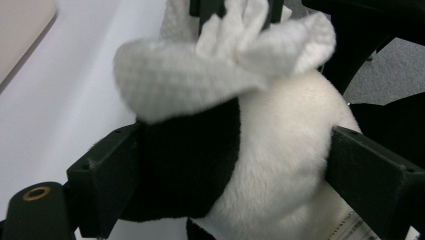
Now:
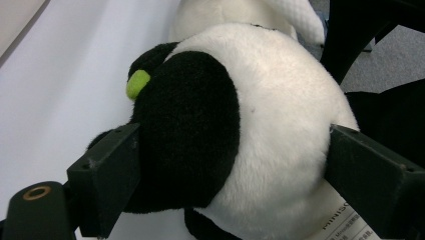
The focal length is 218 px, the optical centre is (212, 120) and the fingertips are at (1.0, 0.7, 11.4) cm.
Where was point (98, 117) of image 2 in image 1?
[106, 127]
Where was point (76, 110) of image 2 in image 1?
[84, 119]
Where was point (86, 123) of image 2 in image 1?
[93, 132]
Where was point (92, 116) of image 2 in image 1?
[99, 125]
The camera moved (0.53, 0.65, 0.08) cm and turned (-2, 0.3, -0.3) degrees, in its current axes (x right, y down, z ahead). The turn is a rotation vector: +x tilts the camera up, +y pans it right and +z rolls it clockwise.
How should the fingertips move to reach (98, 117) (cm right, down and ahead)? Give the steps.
Same point in image 1: (106, 127)
Lens distortion: small
Corrected for the turn = (106, 127) rotated by (2, -0.3, 0.3) degrees = (105, 119)
Disparity in x = 105 - 98 = 7 px, too small to triangulate
Depth by eye: about 23.7 cm
Right of the camera = (x - centre x) * depth / focal length = (98 - 212) * 23.7 / 218 = -12.4 cm
Down from the camera = (y - centre y) * depth / focal length = (117 - 120) * 23.7 / 218 = -0.3 cm
Offset = (right, down, depth) - fingertips = (-12.4, -0.3, 23.7) - (1.0, 0.7, 11.4) = (-13.4, -1.0, 12.3) cm
Would the fingertips close on that exact spot? no
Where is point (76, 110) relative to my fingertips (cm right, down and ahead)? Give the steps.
Same point in image 1: (84, 119)
Lens distortion: small
Corrected for the turn = (84, 119) rotated by (2, -0.3, 0.3) degrees = (82, 111)
Disparity in x = 82 - 76 = 6 px, too small to triangulate
Depth by eye: about 23.9 cm
Right of the camera = (x - centre x) * depth / focal length = (76 - 212) * 23.9 / 218 = -14.9 cm
Down from the camera = (y - centre y) * depth / focal length = (110 - 120) * 23.9 / 218 = -1.1 cm
Offset = (right, down, depth) - fingertips = (-14.9, -1.1, 23.9) - (1.0, 0.7, 11.4) = (-15.9, -1.8, 12.5) cm
Would the fingertips close on that exact spot? no
